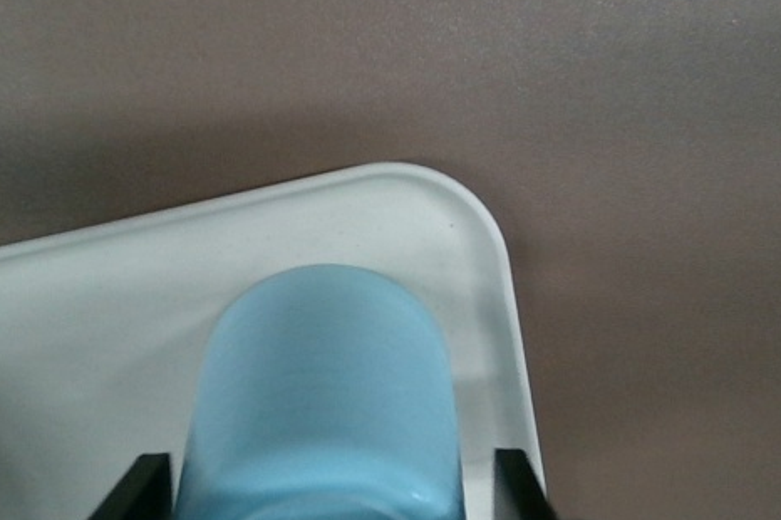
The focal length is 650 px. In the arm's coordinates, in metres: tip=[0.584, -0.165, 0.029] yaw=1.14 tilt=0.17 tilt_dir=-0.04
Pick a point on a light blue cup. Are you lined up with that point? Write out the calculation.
Light blue cup: pixel (320, 500)
Spot straight below the gripper: (334, 398)
Gap right in the image ~ -0.002 m
Gap up in the image ~ 0.028 m, ignoring height (the point only appears below the landing spot because of the viewpoint)
Image right, in the arm's axes = (cos(yaw), sin(yaw)) = (cos(1.14), sin(1.14)) = (0.418, 0.909)
Image up, in the arm's axes = (-sin(yaw), cos(yaw)) = (-0.909, 0.418)
Move = gap right * image right + gap up * image up = -0.002 * (0.418, 0.909) + 0.028 * (-0.909, 0.418) = (-0.026, 0.010) m
Target = tip + move = (0.584, -0.165) + (-0.026, 0.010) = (0.558, -0.155) m
Length of the move = sqrt((-0.026)**2 + 0.010**2) = 0.028 m
Lined up (within 0.02 m)? 0.028 >= 0.02, so no
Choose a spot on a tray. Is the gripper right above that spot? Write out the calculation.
Tray: pixel (7, 378)
Spot straight below the gripper: (334, 398)
Gap right in the image ~ -0.097 m
Gap up in the image ~ 0.013 m
Image right, in the arm's axes = (cos(yaw), sin(yaw)) = (cos(1.14), sin(1.14)) = (0.418, 0.909)
Image up, in the arm's axes = (-sin(yaw), cos(yaw)) = (-0.909, 0.418)
Move = gap right * image right + gap up * image up = -0.097 * (0.418, 0.909) + 0.013 * (-0.909, 0.418) = (-0.052, -0.083) m
Target = tip + move = (0.584, -0.165) + (-0.052, -0.083) = (0.532, -0.248) m
Length of the move = sqrt((-0.052)**2 + (-0.083)**2) = 0.098 m
Lined up (within 0.02 m)? 0.098 >= 0.02, so no
